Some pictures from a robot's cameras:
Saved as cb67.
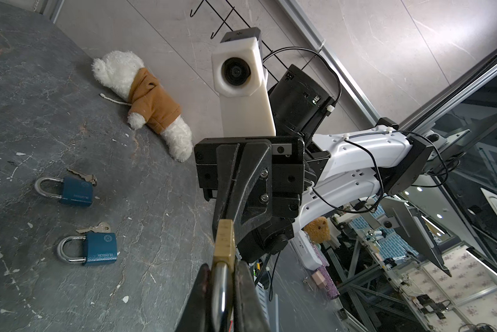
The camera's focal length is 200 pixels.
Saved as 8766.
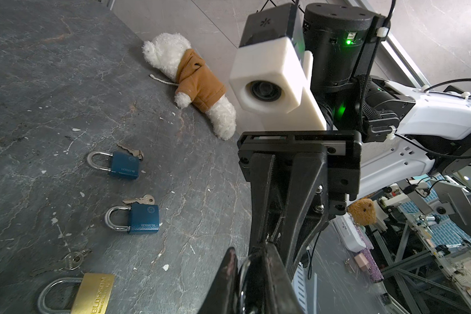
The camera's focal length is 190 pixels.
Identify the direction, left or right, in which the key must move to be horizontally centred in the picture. Right
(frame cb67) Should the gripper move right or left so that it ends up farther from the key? Right
